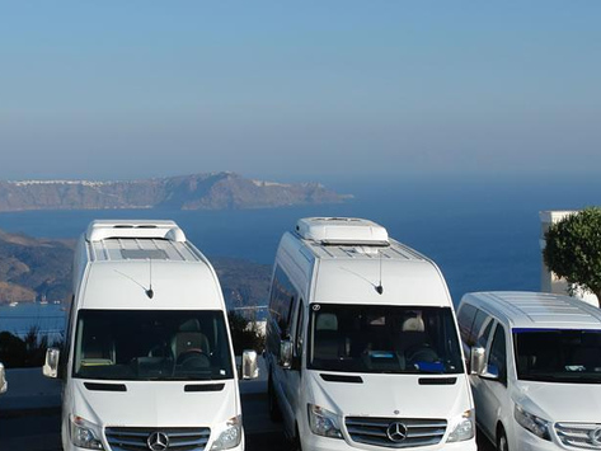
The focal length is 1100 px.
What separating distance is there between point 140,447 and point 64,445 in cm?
97

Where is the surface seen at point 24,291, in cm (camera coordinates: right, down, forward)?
(-1379, 331, 5408)

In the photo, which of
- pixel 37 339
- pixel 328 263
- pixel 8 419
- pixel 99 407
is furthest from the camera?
pixel 37 339

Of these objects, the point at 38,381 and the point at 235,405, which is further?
the point at 38,381

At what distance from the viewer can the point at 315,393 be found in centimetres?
1173

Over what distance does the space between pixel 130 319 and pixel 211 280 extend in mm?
1024

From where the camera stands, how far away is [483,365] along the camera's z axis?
12.6m

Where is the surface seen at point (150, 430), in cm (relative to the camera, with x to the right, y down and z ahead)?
(-145, 199, 1055)

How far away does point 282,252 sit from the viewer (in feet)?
53.3

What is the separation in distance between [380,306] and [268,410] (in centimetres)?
421

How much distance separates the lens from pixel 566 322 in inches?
537

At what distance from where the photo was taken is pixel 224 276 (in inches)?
2540

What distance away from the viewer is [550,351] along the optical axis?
13369mm

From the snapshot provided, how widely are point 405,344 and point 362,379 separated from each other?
859 millimetres

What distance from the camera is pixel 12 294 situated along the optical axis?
50.7m

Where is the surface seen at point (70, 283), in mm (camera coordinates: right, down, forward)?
(-3192, 813, 15048)

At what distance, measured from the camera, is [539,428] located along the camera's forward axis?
480 inches

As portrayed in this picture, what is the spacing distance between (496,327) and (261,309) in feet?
29.8

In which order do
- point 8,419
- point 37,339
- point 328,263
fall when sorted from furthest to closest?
1. point 37,339
2. point 8,419
3. point 328,263

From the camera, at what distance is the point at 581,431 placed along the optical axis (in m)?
12.1

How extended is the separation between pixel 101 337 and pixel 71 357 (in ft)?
1.22

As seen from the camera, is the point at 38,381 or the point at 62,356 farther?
the point at 38,381

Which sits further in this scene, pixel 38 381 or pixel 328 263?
pixel 38 381
